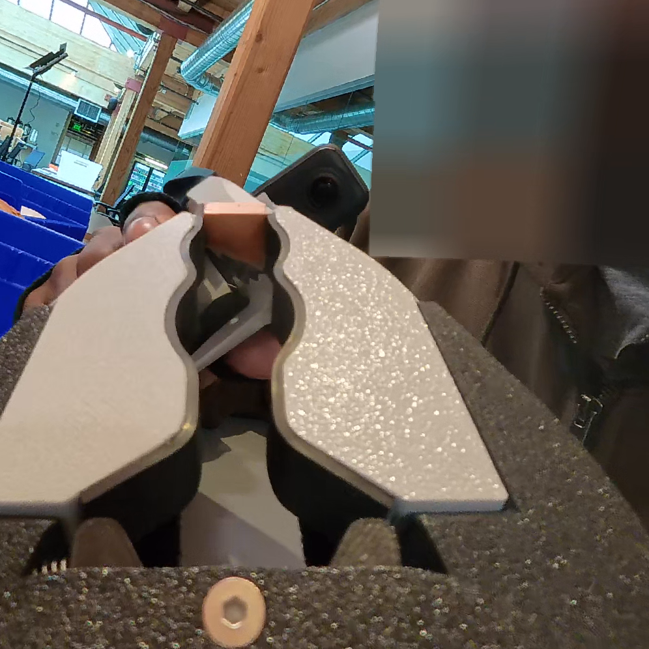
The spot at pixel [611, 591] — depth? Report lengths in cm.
7 cm
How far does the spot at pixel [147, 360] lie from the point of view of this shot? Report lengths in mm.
80 mm
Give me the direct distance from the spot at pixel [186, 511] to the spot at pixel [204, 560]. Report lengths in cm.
4 cm
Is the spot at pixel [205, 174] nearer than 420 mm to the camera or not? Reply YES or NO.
YES
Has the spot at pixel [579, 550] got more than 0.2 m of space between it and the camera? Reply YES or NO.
NO
